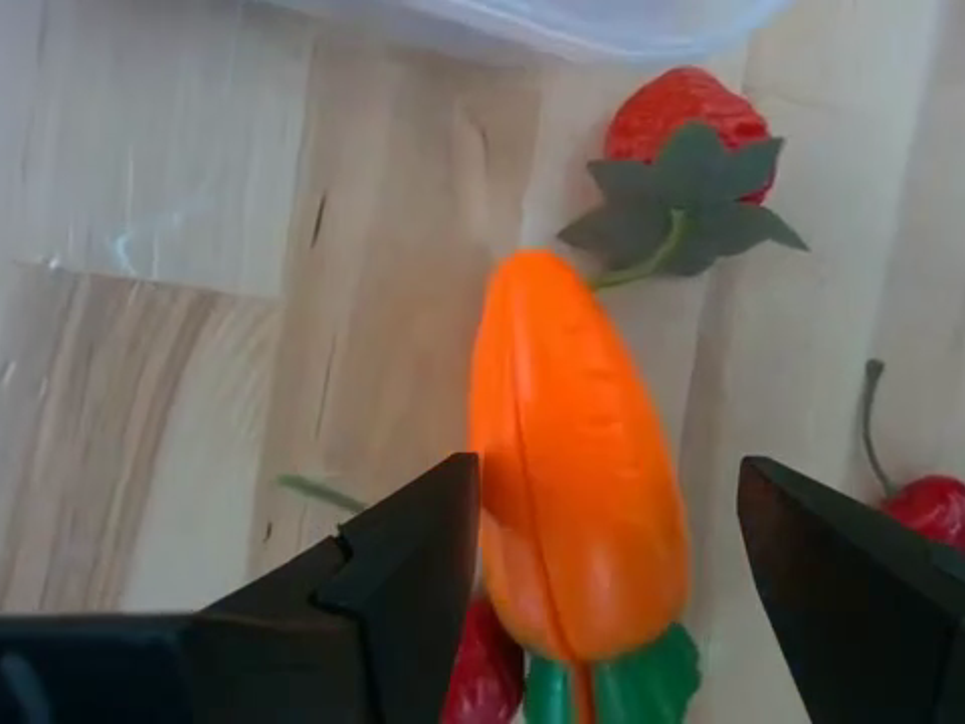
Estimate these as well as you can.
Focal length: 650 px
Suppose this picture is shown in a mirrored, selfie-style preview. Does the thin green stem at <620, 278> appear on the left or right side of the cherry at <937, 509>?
Right.
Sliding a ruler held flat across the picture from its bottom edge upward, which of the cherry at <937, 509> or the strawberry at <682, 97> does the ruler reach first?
The cherry.
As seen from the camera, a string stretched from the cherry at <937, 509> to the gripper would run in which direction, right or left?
Left.
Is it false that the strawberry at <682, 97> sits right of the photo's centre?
No.
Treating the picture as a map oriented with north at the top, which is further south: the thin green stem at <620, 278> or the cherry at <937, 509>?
The cherry.
